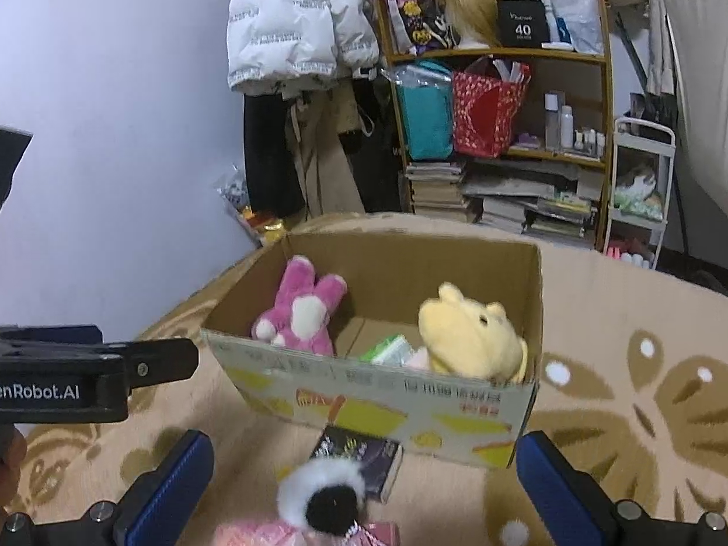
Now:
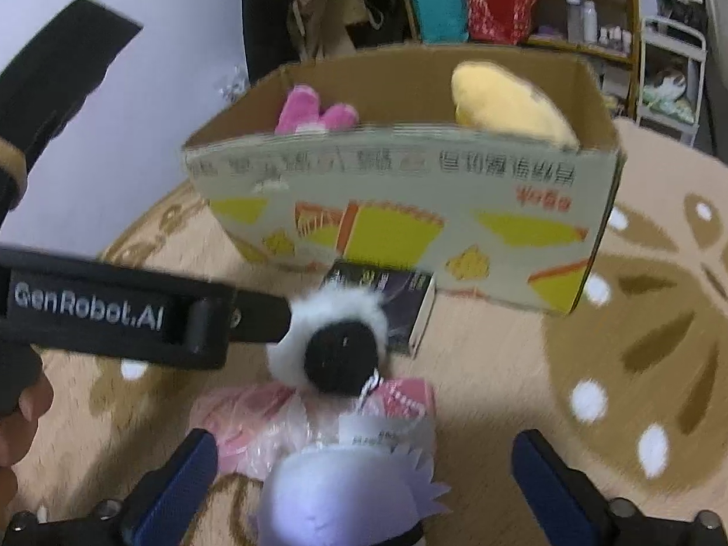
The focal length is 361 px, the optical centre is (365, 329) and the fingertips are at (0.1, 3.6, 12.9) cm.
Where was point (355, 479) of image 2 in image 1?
out of view
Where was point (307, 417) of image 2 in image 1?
out of view
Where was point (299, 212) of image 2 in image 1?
[299, 393]
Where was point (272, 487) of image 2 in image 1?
out of view
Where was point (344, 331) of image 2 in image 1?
[334, 494]
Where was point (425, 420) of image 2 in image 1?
out of view
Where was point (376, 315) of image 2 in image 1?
[357, 479]
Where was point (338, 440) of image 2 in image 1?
out of view
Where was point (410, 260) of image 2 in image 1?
[383, 433]
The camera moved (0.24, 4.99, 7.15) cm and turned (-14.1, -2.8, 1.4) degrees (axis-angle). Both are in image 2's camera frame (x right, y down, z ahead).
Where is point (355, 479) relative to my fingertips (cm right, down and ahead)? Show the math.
Same point in image 1: out of view, so can't triangulate
Depth: about 12.2 cm
Right of the camera: about -0.3 cm
Down from the camera: about 5.4 cm
Offset = (right, down, depth) - fingertips = (-0.3, 5.4, 12.2) - (0.1, 3.6, 12.9) = (-0.4, 1.8, -0.7) cm
Between the fingers? maybe
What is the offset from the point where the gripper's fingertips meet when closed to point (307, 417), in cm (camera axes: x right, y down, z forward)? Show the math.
Same point in image 1: out of view, so can't triangulate
Depth: about 16.2 cm
Right of the camera = (x - centre x) * depth / focal length = (307 - 365) * 16.2 / 361 = -2.6 cm
Down from the camera = (y - centre y) * depth / focal length = (417 - 329) * 16.2 / 361 = 3.9 cm
Offset = (right, down, depth) - fingertips = (-2.6, 3.9, 16.2) - (0.1, 3.6, 12.9) = (-2.7, 0.3, 3.3) cm
Between the fingers? no
